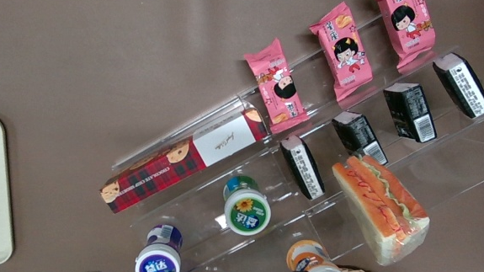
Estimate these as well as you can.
will need to grip the sandwich, how wide is it
Use cm.
Answer: 5.9 cm
How long is the sandwich at its longest point in cm?
Answer: 11.5 cm
